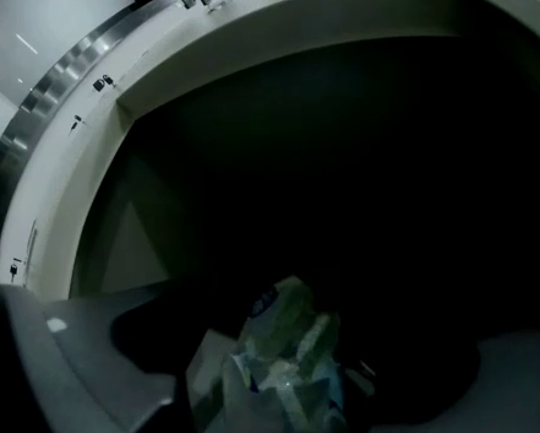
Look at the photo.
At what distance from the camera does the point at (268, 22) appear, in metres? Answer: about 0.058 m
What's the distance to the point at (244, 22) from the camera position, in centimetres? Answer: about 6.0 cm
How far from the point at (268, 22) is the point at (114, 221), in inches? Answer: about 7.0 in
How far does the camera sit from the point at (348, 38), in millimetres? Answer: about 54 mm
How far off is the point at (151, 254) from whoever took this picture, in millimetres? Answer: about 170 mm
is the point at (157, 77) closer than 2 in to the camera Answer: no
